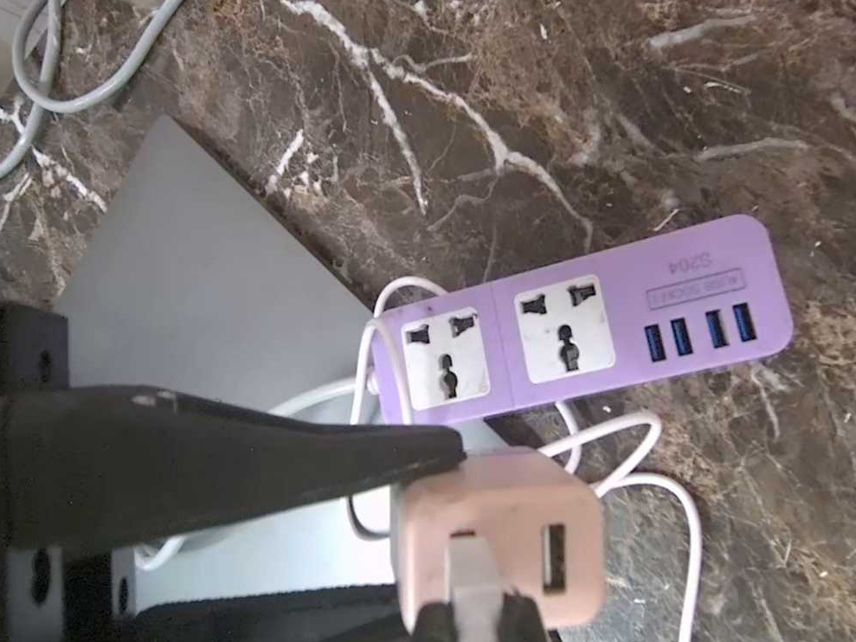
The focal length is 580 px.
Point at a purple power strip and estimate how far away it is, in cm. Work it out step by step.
Location: (686, 292)
Edge pixels: (409, 375), (780, 278)
Size in pixels = sqrt((780 - 409)^2 + (375 - 278)^2) = 383 px
True size ≈ 14.3 cm
Distance = focal length * true size / size in pixels = 580 * 14.3 / 383 = 21.7 cm
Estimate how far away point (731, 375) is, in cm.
23.6
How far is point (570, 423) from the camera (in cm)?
25.4
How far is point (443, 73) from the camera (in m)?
0.295
